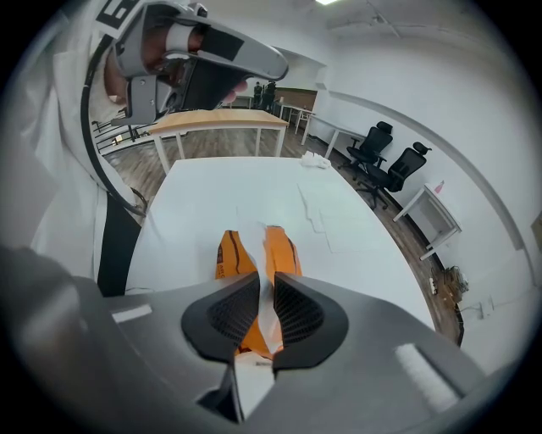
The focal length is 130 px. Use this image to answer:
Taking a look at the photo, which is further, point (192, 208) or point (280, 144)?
point (280, 144)

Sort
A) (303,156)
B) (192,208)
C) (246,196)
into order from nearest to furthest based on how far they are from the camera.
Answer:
(192,208)
(246,196)
(303,156)

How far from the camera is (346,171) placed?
211.6 cm

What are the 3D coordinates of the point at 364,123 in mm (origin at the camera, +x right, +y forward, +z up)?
(1815, 1837, 1723)

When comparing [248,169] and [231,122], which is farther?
[231,122]

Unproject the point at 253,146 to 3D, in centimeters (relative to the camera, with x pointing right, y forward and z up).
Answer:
(-33.2, 229.1, 127.5)

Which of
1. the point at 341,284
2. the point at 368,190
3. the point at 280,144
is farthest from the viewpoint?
the point at 368,190

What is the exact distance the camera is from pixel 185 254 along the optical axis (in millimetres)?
198

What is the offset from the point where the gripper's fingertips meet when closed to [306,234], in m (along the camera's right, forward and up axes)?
(0.081, 0.155, 0.006)

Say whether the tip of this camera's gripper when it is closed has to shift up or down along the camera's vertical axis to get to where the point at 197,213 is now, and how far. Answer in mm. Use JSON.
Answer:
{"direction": "up", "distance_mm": 51}

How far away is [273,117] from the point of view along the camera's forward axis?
44.94 inches

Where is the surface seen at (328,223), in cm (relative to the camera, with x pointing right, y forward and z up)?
(13.7, 28.8, -2.6)

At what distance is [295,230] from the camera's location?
26.5 cm

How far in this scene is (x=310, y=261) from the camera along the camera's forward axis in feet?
0.727

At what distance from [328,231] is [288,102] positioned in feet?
17.126

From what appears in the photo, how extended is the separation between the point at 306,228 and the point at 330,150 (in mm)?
2225

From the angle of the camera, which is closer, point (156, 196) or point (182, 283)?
point (182, 283)

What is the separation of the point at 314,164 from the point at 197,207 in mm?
421

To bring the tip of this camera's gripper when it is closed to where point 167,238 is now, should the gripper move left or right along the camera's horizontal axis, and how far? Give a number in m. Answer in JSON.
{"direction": "left", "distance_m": 0.197}

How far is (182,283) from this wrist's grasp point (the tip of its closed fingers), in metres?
0.160

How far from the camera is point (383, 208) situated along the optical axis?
156.4cm

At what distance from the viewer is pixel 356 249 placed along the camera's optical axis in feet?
0.811

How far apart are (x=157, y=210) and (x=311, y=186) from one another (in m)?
0.424

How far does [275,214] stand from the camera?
0.939 feet

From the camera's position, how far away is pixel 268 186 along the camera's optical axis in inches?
13.87

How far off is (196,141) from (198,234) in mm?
3002

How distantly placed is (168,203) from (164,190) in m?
0.060
